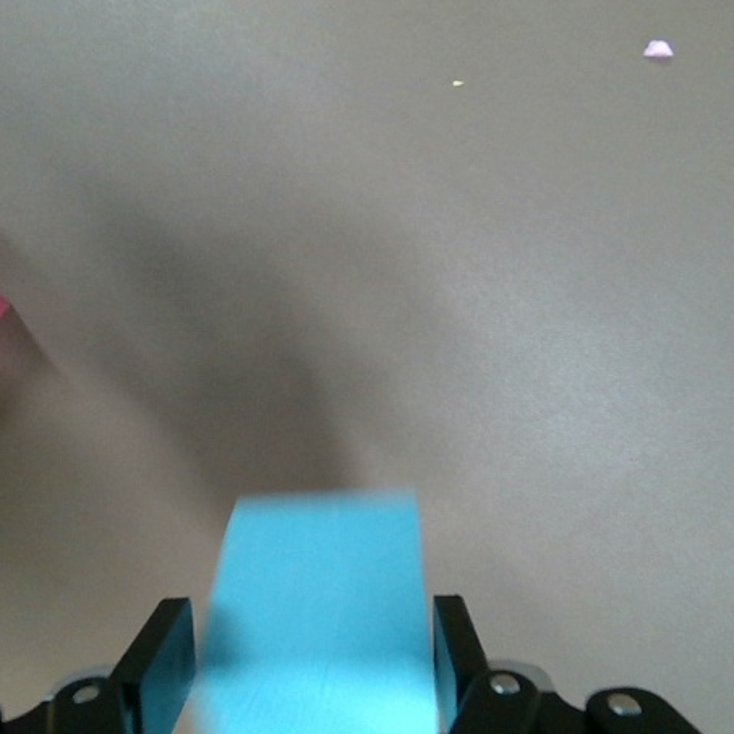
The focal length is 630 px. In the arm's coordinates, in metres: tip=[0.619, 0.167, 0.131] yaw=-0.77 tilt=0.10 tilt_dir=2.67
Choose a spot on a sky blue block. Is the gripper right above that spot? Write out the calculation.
Sky blue block: at (315, 679)
Going straight down, the gripper lands at: (312, 619)
Gap right in the image ≈ 0.003 m
Gap up in the image ≈ -0.006 m
Image right, in the arm's axes = (cos(yaw), sin(yaw)) = (cos(-0.77), sin(-0.77)) = (0.718, -0.696)
Image up, in the arm's axes = (-sin(yaw), cos(yaw)) = (0.696, 0.718)
Move = gap right * image right + gap up * image up = 0.003 * (0.718, -0.696) + (-0.006) * (0.696, 0.718) = (-0.002, -0.006) m
Goal = tip + move = (0.619, 0.167) + (-0.002, -0.006) = (0.617, 0.161) m
Distance to move = sqrt((-0.002)^2 + (-0.006)^2) = 0.006 m
Lined up (within 0.02 m)? 0.006 < 0.02, so yes
